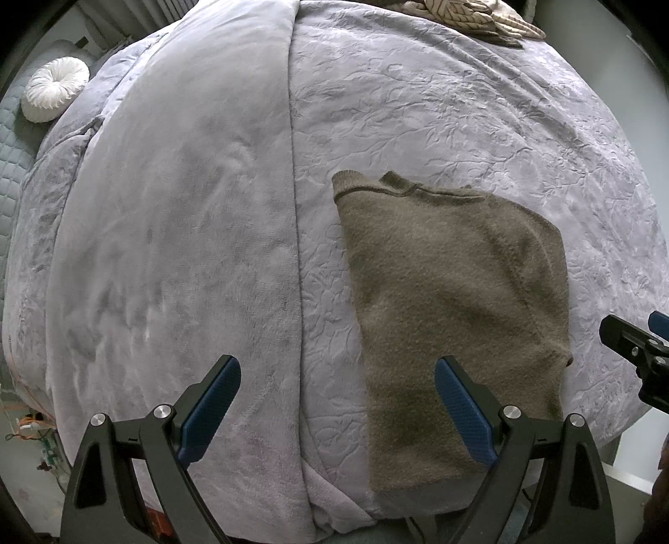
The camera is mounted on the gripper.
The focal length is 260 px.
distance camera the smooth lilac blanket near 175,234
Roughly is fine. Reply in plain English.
Its depth is about 25 centimetres.
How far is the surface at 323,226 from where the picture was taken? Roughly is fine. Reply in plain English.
Roughly 27 centimetres.
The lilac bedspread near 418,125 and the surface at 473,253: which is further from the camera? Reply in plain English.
The more distant is the lilac bedspread near 418,125.
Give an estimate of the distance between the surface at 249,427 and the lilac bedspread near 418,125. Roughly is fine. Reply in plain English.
~39 centimetres
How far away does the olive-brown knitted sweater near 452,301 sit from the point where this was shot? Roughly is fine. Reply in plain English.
19 centimetres or so.
